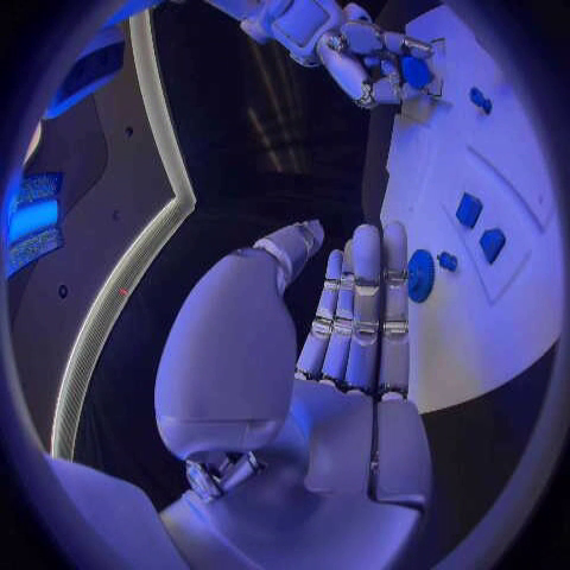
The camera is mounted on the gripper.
Q: How much distance separates the camera from the point at (430,279)?
A: approximately 118mm
